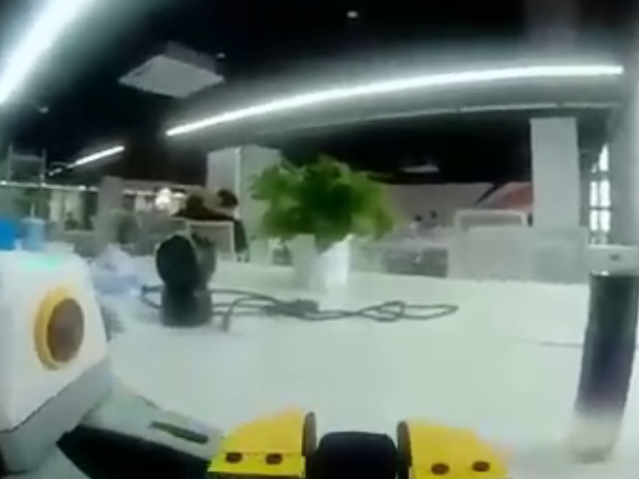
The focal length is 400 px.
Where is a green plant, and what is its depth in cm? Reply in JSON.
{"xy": [327, 200], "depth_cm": 88.6}
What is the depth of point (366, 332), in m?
0.558
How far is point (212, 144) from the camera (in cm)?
476.2
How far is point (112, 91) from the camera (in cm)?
371.3
